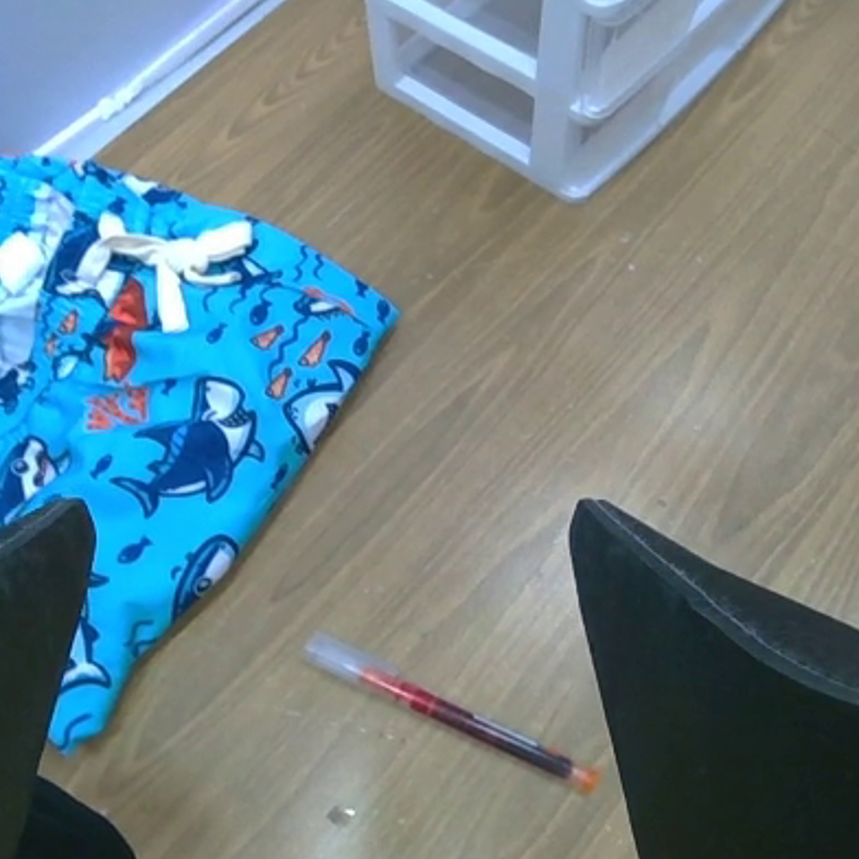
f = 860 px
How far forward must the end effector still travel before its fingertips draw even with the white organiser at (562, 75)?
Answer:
Around 32.8 centimeters to go.
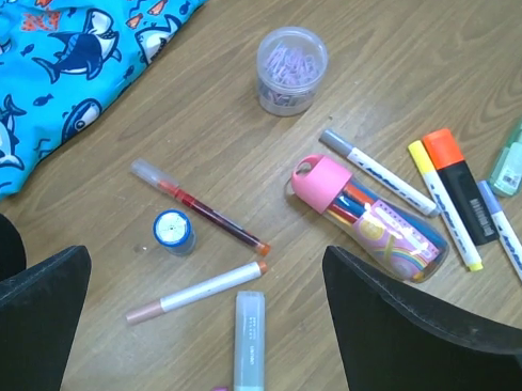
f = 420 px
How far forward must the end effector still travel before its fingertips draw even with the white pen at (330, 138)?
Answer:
Around 20.6 centimeters to go.
